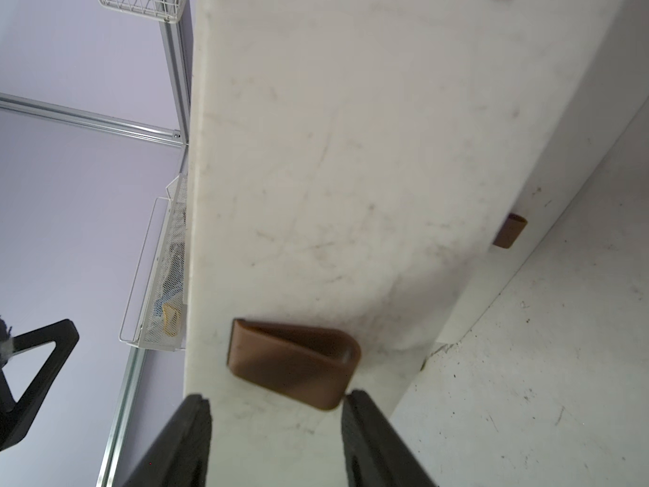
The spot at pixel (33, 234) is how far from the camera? 623 mm
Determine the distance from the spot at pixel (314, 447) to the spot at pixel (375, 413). 62 mm
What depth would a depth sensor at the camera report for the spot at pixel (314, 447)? 134 mm
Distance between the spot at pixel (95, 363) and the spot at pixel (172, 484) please 740 mm
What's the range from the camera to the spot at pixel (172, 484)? 64 mm
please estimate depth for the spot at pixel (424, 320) 104 mm
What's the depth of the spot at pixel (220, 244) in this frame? 78 mm
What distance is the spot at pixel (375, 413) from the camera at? 86 mm
